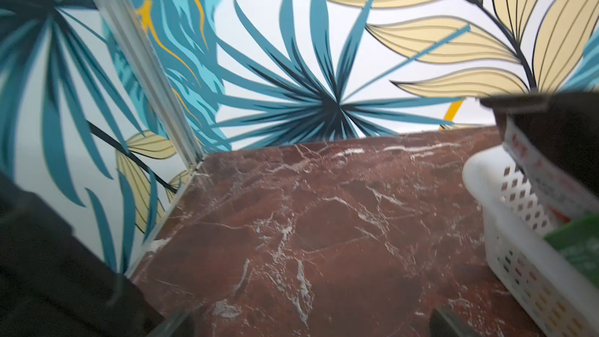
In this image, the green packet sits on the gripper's right.
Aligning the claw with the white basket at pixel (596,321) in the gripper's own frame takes 138mm to the right and 23mm down.
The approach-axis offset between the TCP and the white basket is 14mm.
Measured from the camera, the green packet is 126mm away.
